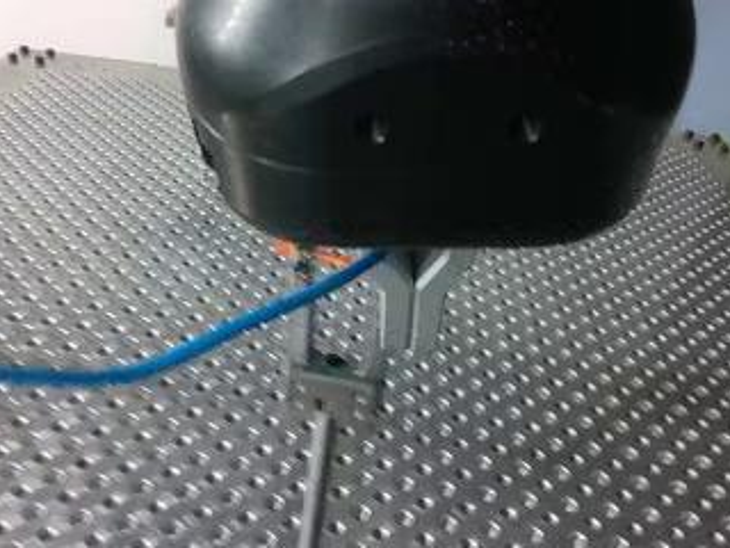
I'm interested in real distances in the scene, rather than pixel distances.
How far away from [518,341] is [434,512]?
0.507ft

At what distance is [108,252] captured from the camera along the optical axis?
1.555 ft

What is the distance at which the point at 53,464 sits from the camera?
31.8cm

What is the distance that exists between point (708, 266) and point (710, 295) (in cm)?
4.9

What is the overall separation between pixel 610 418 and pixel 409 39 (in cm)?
36.1

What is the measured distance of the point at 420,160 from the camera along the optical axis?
0.270ft

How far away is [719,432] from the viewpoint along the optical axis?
393 millimetres

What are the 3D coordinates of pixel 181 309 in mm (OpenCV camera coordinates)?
(-115, 22, 433)

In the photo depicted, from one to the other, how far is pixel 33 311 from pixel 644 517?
355 mm

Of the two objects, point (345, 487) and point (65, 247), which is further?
point (65, 247)

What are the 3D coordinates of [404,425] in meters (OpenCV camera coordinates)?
(0.021, 0.082, 0.372)

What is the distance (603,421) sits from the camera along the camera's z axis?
38.9 centimetres

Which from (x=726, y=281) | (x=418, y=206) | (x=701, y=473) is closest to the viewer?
(x=418, y=206)

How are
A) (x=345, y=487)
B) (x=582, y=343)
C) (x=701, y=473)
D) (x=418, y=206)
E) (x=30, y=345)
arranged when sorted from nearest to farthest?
(x=418, y=206)
(x=345, y=487)
(x=701, y=473)
(x=30, y=345)
(x=582, y=343)

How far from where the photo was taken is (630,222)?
613mm

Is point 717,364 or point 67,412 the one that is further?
point 717,364

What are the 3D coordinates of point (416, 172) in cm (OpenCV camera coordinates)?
(0.6, -1.2, 8.3)

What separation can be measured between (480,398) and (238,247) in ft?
0.691

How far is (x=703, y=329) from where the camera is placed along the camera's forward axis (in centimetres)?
48.1

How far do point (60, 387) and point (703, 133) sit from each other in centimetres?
76.2

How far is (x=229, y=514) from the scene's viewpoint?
0.306m

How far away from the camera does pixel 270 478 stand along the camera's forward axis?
326 millimetres

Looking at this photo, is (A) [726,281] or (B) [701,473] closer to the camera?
(B) [701,473]
